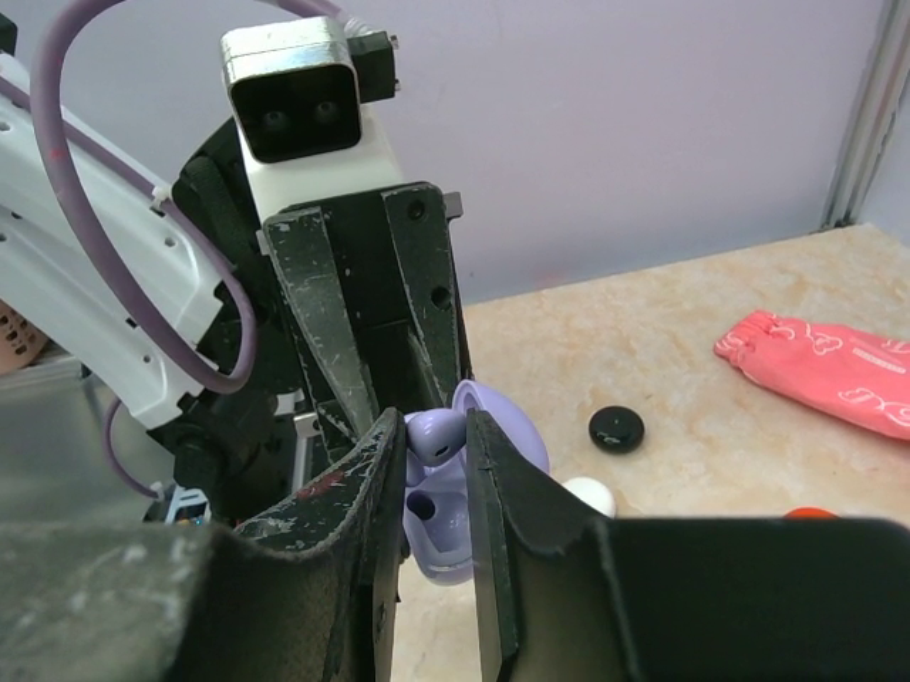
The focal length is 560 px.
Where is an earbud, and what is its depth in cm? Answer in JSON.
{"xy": [437, 432], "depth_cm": 13.9}
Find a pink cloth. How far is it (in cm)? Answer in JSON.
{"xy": [848, 372], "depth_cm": 49.6}
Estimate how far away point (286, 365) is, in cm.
32.2
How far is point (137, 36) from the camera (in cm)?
53.4
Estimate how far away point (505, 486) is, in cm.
9.3
